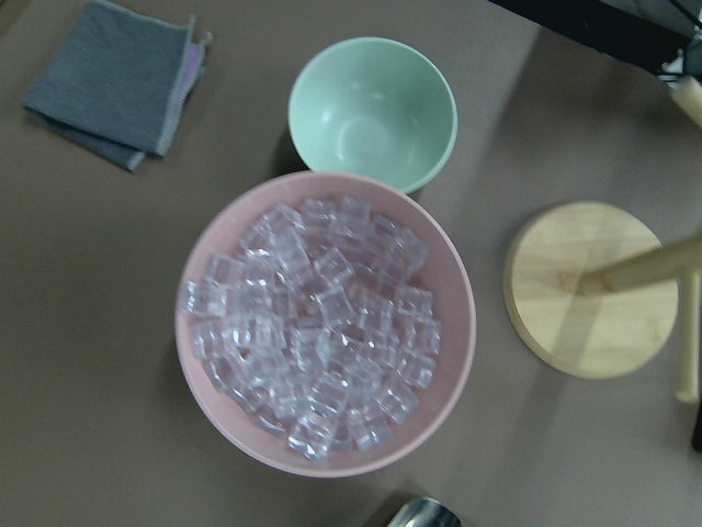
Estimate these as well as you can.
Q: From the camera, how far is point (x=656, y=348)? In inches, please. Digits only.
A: 16.6
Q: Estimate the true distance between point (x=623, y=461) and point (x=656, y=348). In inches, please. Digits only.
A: 3.8
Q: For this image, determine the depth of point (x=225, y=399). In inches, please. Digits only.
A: 13.4
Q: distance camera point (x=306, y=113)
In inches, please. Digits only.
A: 16.5
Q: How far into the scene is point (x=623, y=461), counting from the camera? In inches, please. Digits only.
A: 16.4
